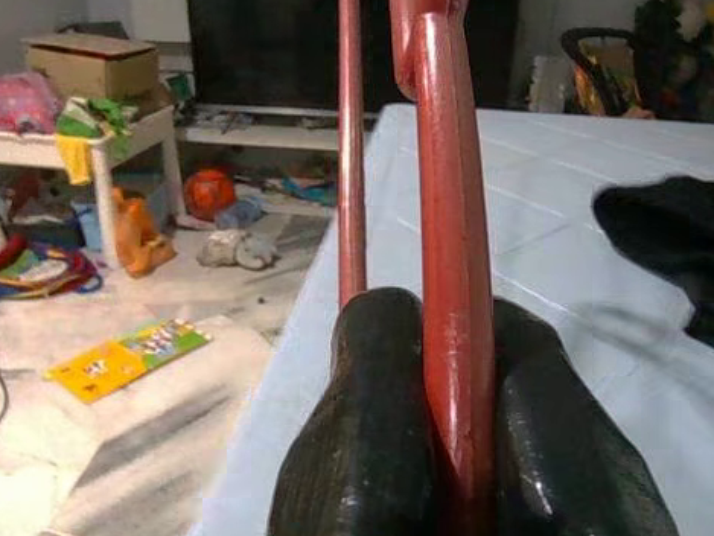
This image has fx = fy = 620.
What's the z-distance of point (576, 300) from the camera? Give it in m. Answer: Roughly 0.322 metres.
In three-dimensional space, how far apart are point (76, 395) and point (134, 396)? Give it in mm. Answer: ~123 millimetres
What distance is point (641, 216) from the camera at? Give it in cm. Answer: Looks like 35.9 centimetres.
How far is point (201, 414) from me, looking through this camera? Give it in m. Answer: Point (201, 414) sits about 1.307 metres away.
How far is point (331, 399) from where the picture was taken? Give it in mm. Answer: It's 69 millimetres away.
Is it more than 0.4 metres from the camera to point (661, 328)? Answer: no
